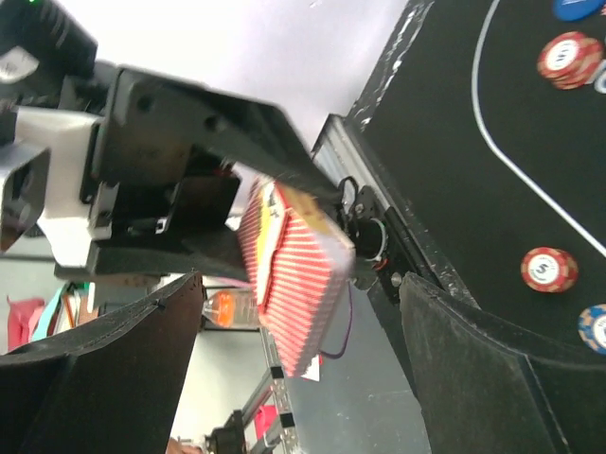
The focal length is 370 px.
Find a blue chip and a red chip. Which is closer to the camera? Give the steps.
Blue chip: at (592, 319), depth ≈ 29.3 cm
Red chip: at (550, 270), depth ≈ 32.5 cm
Depths: 29.3 < 32.5
Closer: blue chip
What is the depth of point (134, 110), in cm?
16.0
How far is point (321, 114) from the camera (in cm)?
76.0
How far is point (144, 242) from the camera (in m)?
0.211
